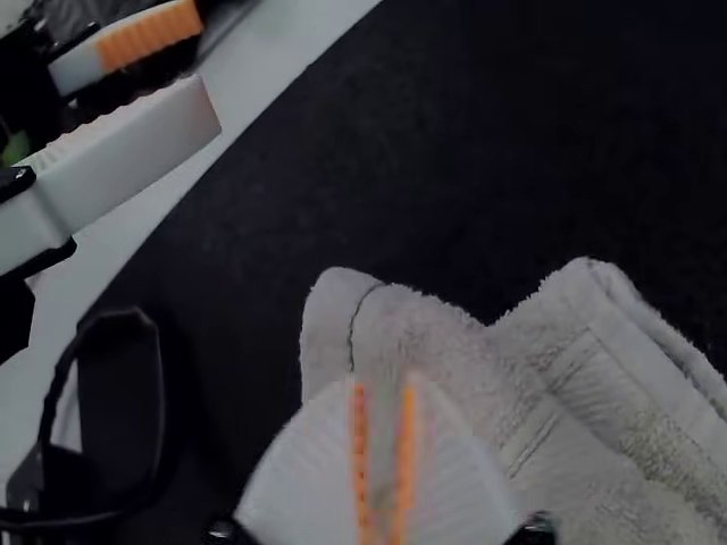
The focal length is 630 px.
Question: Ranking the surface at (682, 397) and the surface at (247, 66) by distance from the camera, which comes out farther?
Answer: the surface at (247, 66)

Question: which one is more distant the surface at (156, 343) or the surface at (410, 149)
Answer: the surface at (156, 343)

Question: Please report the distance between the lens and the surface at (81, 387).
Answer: about 42.5 cm

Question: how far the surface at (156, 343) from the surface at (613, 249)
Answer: about 25.3 cm

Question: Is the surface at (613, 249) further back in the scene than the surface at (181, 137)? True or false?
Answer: true

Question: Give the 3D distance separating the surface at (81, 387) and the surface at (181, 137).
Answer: about 36.2 cm

